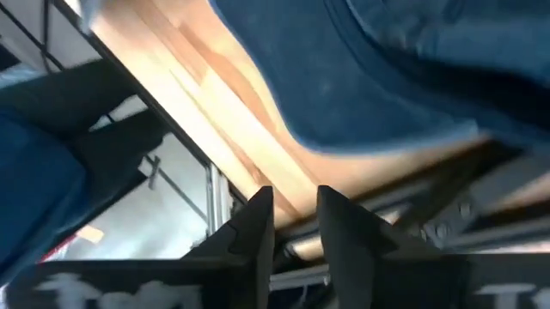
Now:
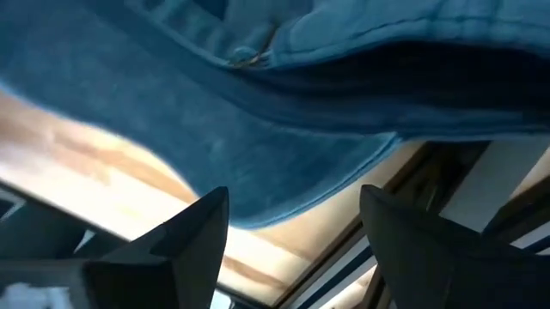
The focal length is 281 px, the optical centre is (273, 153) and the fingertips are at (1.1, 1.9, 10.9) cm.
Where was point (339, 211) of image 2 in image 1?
[375, 171]
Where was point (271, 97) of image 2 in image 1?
[393, 71]
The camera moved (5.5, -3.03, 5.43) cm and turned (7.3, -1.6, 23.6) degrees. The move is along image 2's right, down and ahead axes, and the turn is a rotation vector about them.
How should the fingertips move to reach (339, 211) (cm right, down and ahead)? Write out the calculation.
Same point in image 1: (375, 171)
Lens distortion: small
Corrected for the turn = (375, 171) rotated by (-7.3, 1.6, -23.6) degrees = (390, 162)
Disparity in x = 390 - 339 = 51 px
Pixels from centre = 390 - 273 = 117 px
Depth = (focal length * move right - pixels from centre * move ahead) / disparity = (281 * 5.5 - 117 * 5.43) / 51 = (1545.5 - 635.31) / 51 = 910.19 / 51 = 17.8 cm
Right of the camera = (x - centre x) * depth / focal length = (339 - 273) * 17.8 / 281 = 4.2 cm
Down from the camera = (y - centre y) * depth / focal length = (211 - 153) * 17.8 / 281 = 3.7 cm
Offset = (right, down, depth) - fingertips = (4.2, 3.7, 17.8) - (1.1, 1.9, 10.9) = (3.1, 1.8, 6.9) cm
Between the fingers? no
